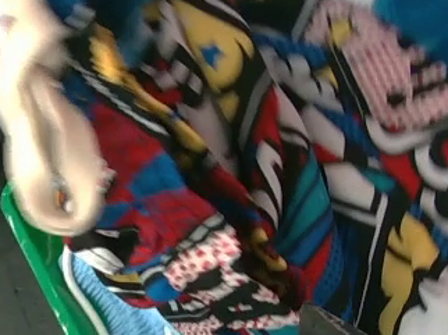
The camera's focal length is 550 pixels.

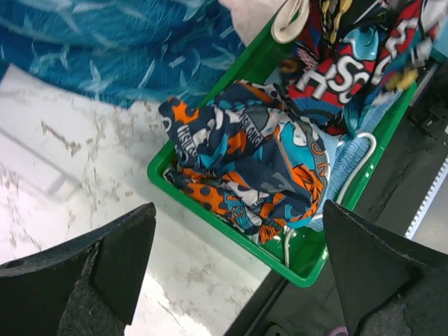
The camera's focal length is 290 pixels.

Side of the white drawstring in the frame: right.
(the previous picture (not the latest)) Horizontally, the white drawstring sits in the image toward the left.
